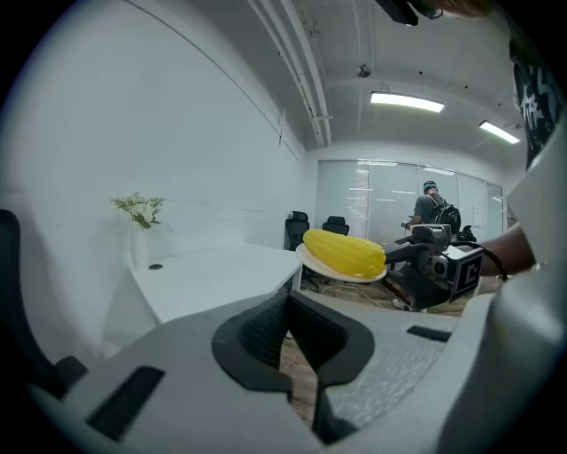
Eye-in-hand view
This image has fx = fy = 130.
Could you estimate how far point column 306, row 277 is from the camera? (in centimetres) Looks like 222.9 centimetres.
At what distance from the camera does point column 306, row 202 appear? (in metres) The depth is 2.982 metres.
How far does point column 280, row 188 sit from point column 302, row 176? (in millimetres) The distance is about 1184 millimetres.
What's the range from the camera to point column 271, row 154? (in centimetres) 156.6 centimetres from the camera.
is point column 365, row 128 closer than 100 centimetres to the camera no
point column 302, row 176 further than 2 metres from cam yes
